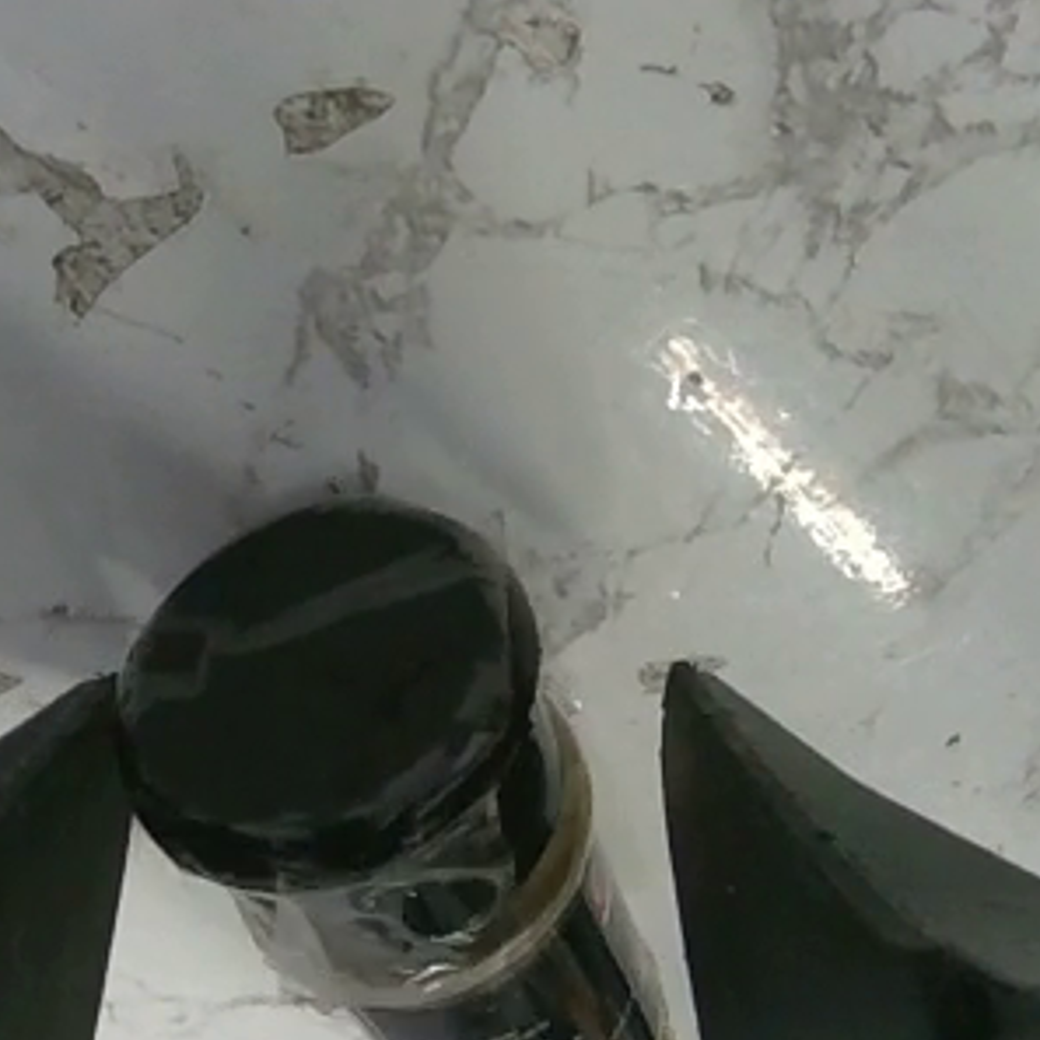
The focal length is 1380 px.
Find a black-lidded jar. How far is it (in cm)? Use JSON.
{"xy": [344, 747], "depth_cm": 12.4}
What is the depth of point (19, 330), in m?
0.122
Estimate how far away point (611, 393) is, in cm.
13.8
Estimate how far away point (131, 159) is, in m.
0.112
